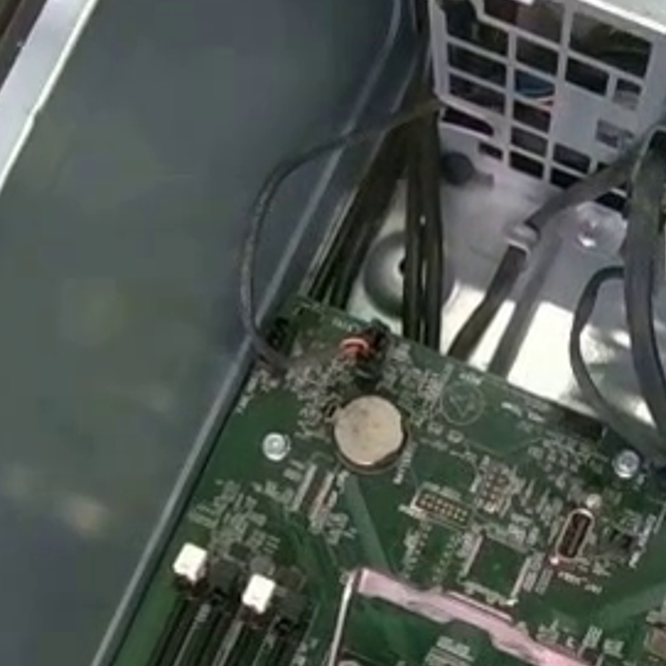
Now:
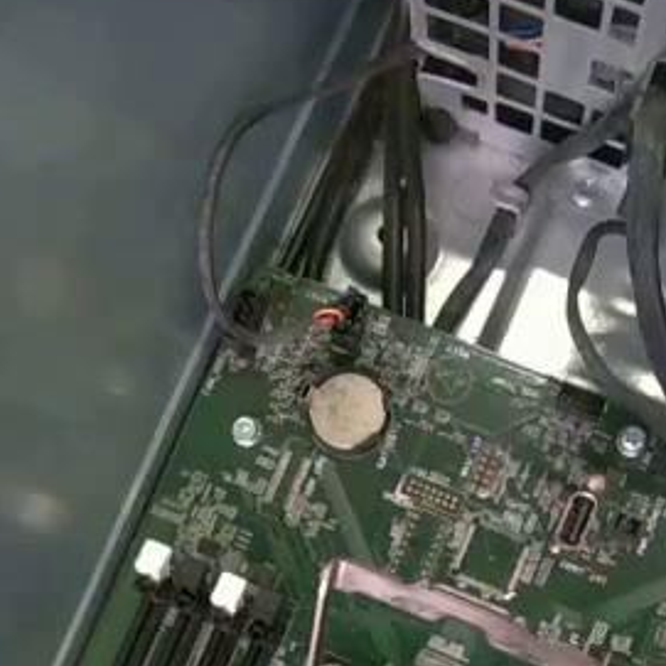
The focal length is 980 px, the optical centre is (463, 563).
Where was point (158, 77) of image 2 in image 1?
[214, 140]
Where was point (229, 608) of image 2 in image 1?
[258, 607]
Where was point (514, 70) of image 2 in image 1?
[527, 124]
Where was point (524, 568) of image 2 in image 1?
[526, 577]
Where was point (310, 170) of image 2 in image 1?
[337, 207]
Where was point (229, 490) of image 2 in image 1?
[259, 499]
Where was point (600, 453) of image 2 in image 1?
[598, 473]
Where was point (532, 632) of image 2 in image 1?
[531, 636]
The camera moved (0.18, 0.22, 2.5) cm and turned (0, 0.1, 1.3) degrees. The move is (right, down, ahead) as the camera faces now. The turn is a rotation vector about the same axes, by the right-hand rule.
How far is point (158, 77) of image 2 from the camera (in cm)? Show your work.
In image 1: (214, 140)
Lens distortion: small
Without the rotation = (214, 140) rotated by (0, -0.1, -1.3) degrees = (203, 146)
Parallax in y = 146 - 77 = 69 px
Pixels from centre = 146 - 563 = -417 px
Depth = (focal length · move down - pixels from centre · move ahead) / parallax = (980 · 0.22 - (-417) · 2.5) / 69 = (215.6 - (-1042.5)) / 69 = 1258.1 / 69 = 18.2 cm
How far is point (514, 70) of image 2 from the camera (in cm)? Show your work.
In image 1: (527, 124)
Lens distortion: small
Without the rotation = (527, 124) rotated by (0, -0.1, -1.3) degrees = (515, 123)
Parallax in y = 123 - 70 = 53 px
Pixels from centre = 123 - 563 = -440 px
Depth = (focal length · move down - pixels from centre · move ahead) / parallax = (980 · 0.22 - (-440) · 2.5) / 53 = (215.6 - (-1100)) / 53 = 1315.6 / 53 = 24.8 cm
